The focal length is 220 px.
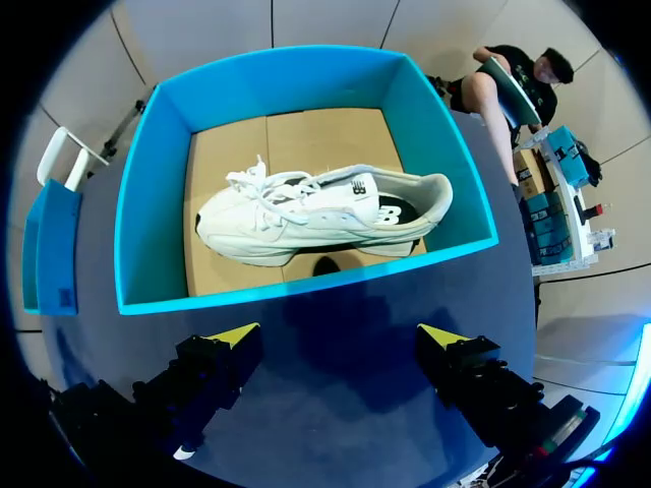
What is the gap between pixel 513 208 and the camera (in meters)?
0.369

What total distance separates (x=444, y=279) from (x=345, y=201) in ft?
0.719

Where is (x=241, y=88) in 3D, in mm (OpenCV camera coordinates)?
(-145, -238, 225)

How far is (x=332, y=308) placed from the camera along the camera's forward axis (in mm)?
277

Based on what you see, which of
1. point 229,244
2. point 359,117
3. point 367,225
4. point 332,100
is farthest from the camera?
point 359,117

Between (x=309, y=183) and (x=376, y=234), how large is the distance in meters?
0.082

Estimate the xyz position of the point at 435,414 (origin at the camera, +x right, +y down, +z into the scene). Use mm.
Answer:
(172, 294, 270)

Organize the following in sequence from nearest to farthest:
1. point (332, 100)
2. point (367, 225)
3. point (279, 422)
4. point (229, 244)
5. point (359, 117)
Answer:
1. point (367, 225)
2. point (229, 244)
3. point (279, 422)
4. point (332, 100)
5. point (359, 117)

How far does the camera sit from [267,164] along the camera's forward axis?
0.290m

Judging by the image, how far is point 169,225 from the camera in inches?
8.59

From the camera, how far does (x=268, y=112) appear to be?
0.294 m

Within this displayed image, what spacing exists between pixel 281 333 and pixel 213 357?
0.700 ft

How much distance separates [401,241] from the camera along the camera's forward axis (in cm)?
23.5

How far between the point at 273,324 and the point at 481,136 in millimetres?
599

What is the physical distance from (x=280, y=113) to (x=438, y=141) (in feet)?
0.857

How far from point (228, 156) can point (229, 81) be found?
12.1 cm

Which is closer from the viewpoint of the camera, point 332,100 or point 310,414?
point 310,414

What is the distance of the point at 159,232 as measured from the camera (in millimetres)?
193

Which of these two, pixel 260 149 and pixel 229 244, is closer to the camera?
pixel 229 244

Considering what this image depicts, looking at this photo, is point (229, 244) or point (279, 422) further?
point (279, 422)

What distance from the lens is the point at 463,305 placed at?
0.308 meters

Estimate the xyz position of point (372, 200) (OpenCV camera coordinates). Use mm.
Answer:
(30, -44, 186)

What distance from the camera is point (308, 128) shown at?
1.014 ft
